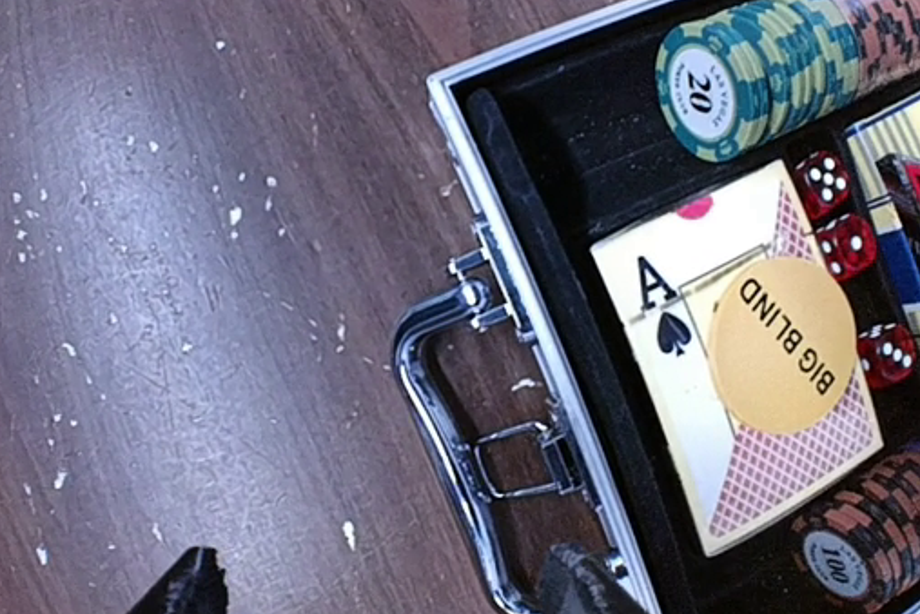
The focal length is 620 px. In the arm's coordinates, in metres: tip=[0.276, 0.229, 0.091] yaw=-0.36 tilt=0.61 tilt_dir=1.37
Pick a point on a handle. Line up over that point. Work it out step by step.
Handle: at (460, 465)
Going straight down, the gripper lands at: (415, 486)
Offset right in the picture ~ 0.013 m
Offset up in the picture ~ 0.008 m
Picture right, in the arm's axes = (cos(yaw), sin(yaw)) = (cos(-0.36), sin(-0.36)) = (0.936, -0.352)
Picture up, in the arm's axes = (-sin(yaw), cos(yaw)) = (0.352, 0.936)
Move = offset right * picture right + offset up * picture up = 0.013 * (0.936, -0.352) + 0.008 * (0.352, 0.936) = (0.015, 0.003) m
Target = tip + move = (0.276, 0.229) + (0.015, 0.003) = (0.291, 0.232) m
Distance to move = sqrt(0.015**2 + 0.003**2) = 0.015 m
Lined up before the move (within 0.02 m)? 0.015 < 0.02, so yes
